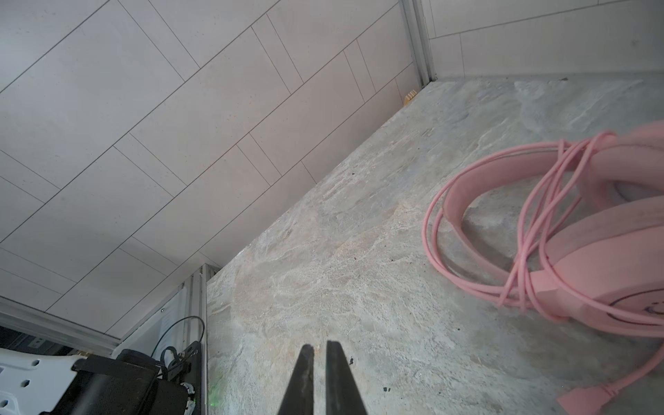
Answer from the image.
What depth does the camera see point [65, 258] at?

Depth: 48.1 centimetres.

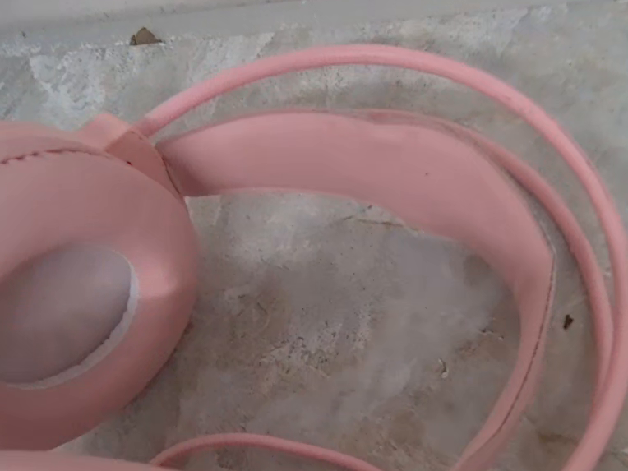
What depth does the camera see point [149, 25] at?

Depth: 34.9 centimetres.

